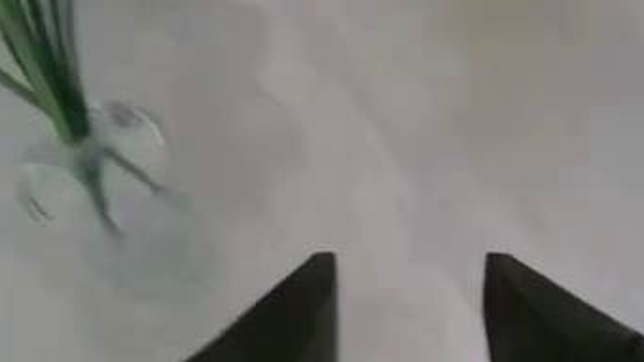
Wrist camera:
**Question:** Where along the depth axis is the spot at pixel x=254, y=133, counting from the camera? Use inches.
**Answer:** ~15.1 in.

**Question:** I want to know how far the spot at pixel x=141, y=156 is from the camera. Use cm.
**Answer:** ~38.3 cm.

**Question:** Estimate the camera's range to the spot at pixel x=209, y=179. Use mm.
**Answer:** ~366 mm.

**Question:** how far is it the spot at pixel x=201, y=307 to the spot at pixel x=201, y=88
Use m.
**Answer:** ~0.162 m.

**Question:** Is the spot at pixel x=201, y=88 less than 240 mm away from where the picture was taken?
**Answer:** No.

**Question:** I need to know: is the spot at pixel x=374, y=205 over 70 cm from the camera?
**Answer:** No.

